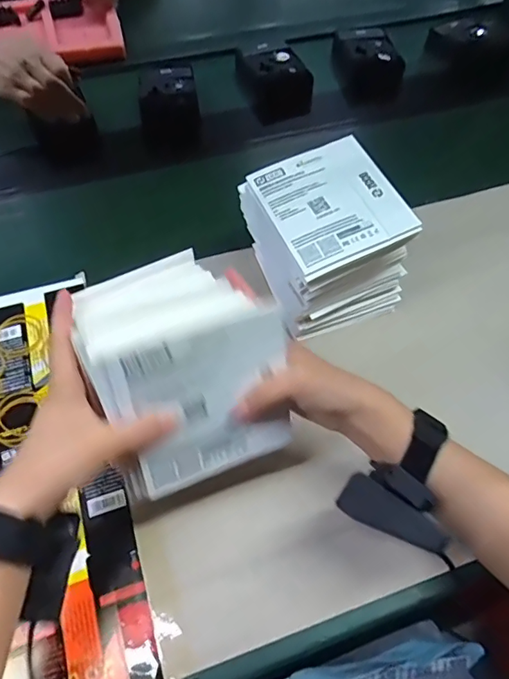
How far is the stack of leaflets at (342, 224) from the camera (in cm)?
47.2
